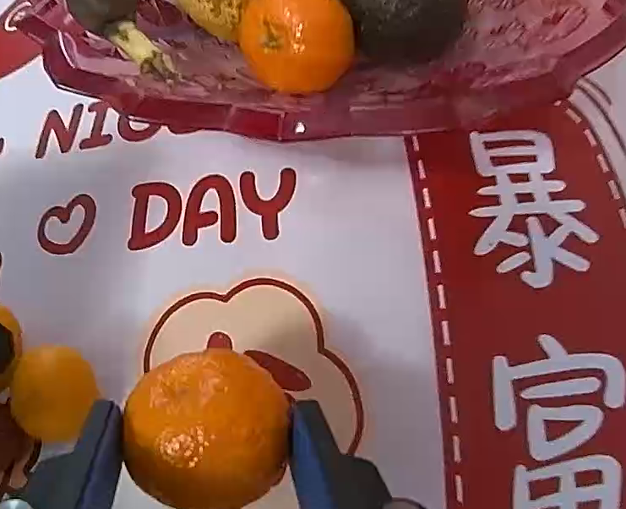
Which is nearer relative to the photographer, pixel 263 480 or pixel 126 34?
pixel 263 480

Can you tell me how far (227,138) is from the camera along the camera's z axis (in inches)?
8.64

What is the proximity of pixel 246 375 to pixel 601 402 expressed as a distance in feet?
0.437

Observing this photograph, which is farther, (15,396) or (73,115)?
(73,115)

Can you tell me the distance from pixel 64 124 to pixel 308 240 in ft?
0.468

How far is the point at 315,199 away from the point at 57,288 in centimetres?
11.3

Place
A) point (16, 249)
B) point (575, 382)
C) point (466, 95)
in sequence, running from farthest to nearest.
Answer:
point (16, 249)
point (575, 382)
point (466, 95)

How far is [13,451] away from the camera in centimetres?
15.9

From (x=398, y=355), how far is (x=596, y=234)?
0.097 meters

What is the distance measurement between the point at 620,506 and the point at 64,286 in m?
0.235

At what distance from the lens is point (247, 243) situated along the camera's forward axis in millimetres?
197

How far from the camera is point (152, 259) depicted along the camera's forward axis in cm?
19.8

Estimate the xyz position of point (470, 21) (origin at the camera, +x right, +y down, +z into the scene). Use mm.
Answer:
(79, -108, 220)

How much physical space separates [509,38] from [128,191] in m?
0.179

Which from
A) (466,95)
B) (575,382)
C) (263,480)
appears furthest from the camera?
(575,382)

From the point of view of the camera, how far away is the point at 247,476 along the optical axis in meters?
0.102

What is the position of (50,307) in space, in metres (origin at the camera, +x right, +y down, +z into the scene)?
(-0.108, 0.022, 0.193)

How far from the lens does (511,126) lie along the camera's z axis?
0.690 ft

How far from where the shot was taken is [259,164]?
0.696ft

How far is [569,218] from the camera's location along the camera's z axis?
7.52 inches

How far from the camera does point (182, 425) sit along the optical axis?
3.96 inches

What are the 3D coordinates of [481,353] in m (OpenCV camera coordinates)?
(0.060, 0.033, 0.173)

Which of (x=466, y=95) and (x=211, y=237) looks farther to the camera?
(x=211, y=237)
